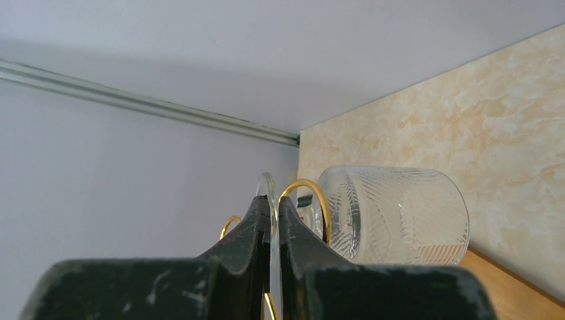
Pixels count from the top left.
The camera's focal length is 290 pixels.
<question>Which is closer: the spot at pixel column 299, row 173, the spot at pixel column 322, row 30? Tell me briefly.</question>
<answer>It looks like the spot at pixel column 322, row 30 is nearer.</answer>
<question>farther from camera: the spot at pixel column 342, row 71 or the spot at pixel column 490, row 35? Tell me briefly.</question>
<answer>The spot at pixel column 342, row 71, by depth.</answer>
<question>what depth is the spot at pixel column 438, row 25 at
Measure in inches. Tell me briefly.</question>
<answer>14.3 in from the camera.</answer>
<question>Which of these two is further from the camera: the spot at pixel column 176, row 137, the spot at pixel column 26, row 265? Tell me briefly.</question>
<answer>My answer is the spot at pixel column 176, row 137.</answer>
